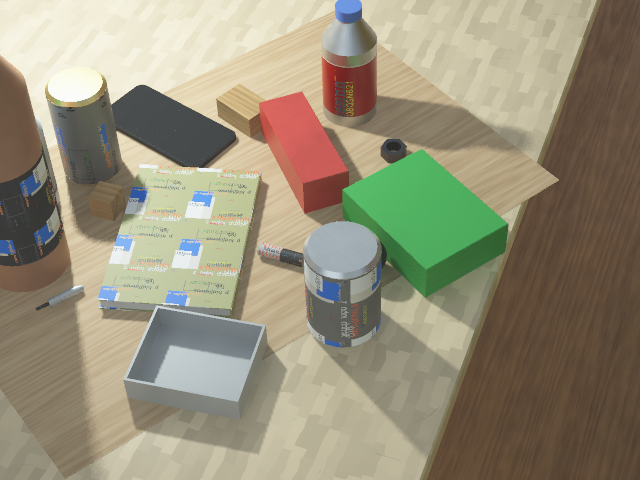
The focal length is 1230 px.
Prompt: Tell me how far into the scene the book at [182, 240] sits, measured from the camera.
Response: 129 cm

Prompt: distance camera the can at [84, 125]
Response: 131 cm

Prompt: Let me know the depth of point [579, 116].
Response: 239 cm

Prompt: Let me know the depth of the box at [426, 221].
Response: 126 cm

